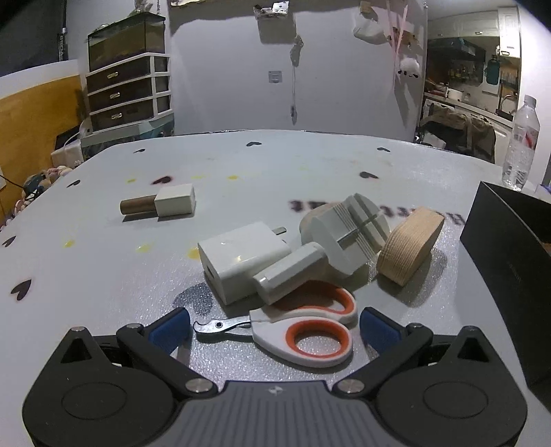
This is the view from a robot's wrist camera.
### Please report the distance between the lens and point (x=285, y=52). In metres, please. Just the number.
0.815

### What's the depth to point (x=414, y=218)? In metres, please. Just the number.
0.172

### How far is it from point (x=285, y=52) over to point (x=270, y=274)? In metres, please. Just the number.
1.062

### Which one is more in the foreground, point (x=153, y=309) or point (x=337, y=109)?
point (x=153, y=309)

